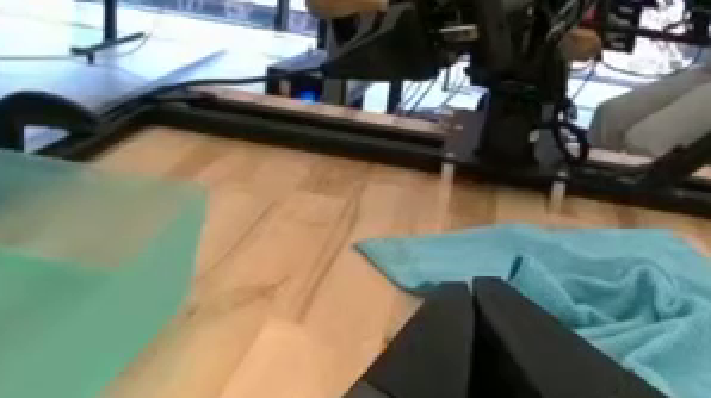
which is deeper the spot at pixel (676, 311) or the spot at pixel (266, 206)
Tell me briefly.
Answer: I think the spot at pixel (266, 206).
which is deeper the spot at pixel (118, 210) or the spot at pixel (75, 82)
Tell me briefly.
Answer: I think the spot at pixel (75, 82).
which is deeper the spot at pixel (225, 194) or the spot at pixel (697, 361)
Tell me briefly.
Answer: I think the spot at pixel (225, 194).
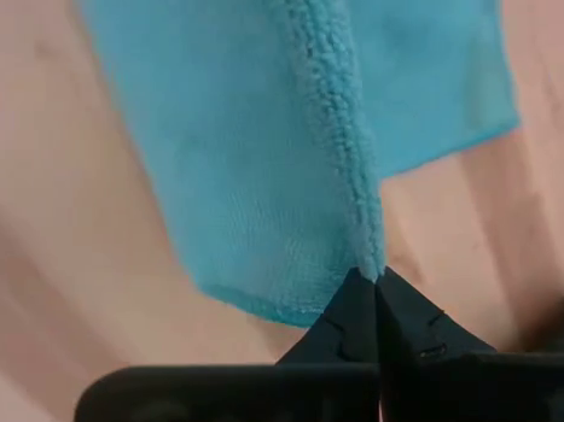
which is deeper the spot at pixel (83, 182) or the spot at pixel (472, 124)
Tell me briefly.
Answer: I think the spot at pixel (472, 124).
